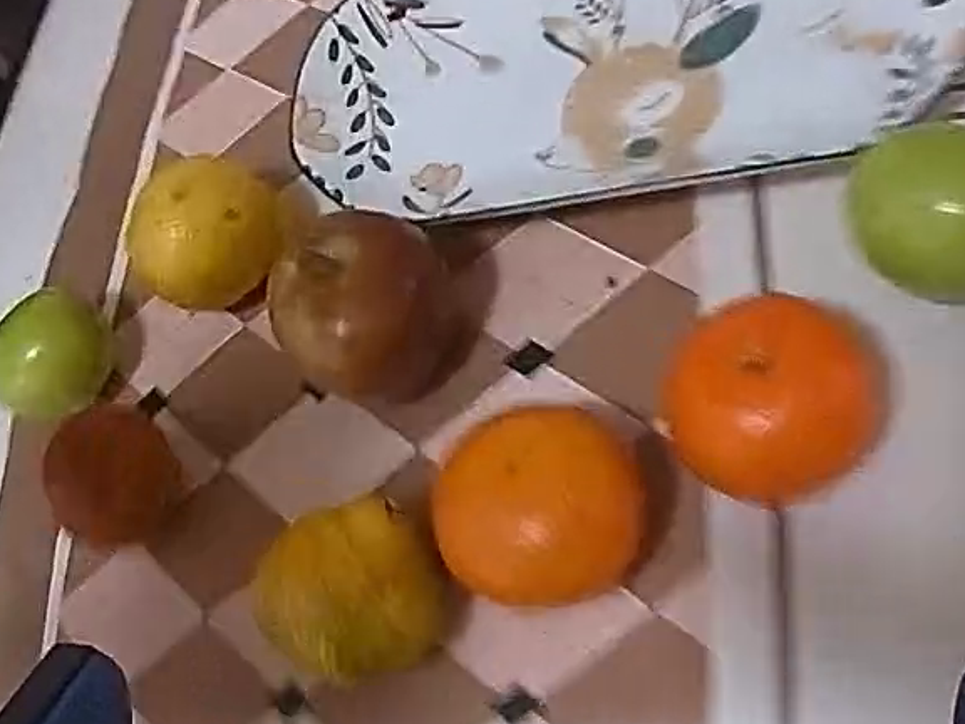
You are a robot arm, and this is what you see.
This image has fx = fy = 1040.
**Drawing a vertical divider line midway between the apple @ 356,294 and the green fruit @ 942,203, which side of it is the apple on, right or left?
A) right
B) left**
B)

**To get the green fruit @ 942,203 sliding toward the apple, which side of it do I hit, left or right, camera view?
A) left
B) right**
B)

**Would shoving the plate @ 699,29 leftward bring it closer to the middle of the picture?
A) yes
B) no**
A)

